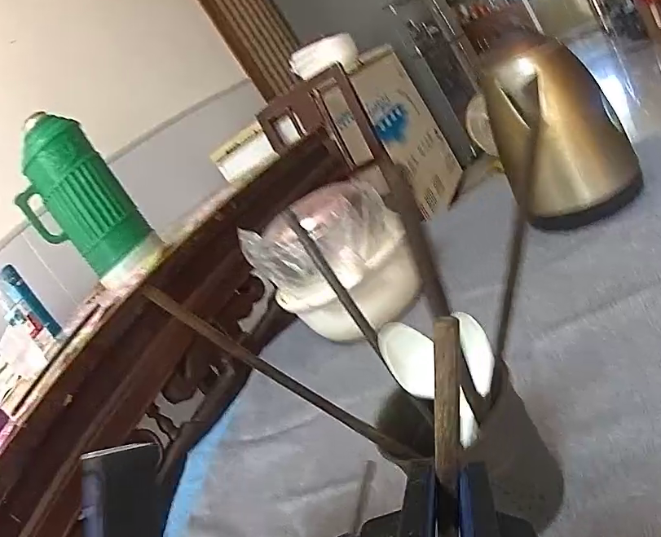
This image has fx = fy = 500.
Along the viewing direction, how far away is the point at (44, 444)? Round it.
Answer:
46 cm.
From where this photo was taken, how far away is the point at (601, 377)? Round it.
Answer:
31 cm.
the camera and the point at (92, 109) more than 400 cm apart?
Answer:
Nope.
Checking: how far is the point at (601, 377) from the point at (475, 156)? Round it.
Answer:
274 cm.
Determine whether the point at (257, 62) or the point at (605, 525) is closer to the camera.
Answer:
The point at (605, 525).
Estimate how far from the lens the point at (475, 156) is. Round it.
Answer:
286 cm.
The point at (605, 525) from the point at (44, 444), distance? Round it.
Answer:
53 cm.
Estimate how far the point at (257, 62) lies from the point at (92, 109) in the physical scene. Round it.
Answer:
111 cm.
